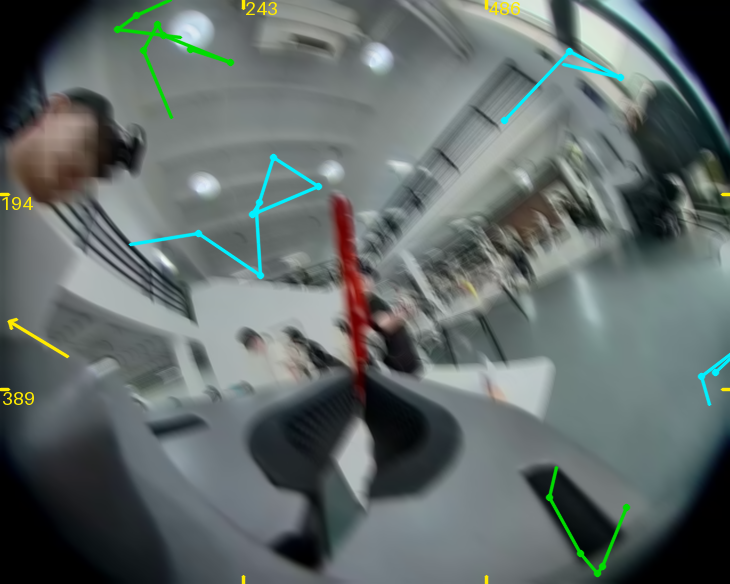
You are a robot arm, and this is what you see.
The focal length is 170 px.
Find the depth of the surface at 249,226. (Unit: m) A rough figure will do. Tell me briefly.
Estimated at 5.3 metres.

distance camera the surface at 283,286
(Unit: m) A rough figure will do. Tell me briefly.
4.1 metres, roughly.

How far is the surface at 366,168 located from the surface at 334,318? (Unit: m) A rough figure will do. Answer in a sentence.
I'd say 5.2 metres.

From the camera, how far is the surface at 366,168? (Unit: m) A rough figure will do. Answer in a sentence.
I'd say 5.3 metres.

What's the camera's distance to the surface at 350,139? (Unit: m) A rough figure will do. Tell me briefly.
Roughly 4.2 metres.

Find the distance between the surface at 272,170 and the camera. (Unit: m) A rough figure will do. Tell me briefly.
Estimated at 4.1 metres.

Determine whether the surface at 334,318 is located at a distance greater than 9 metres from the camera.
no

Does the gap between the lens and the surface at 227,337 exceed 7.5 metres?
no

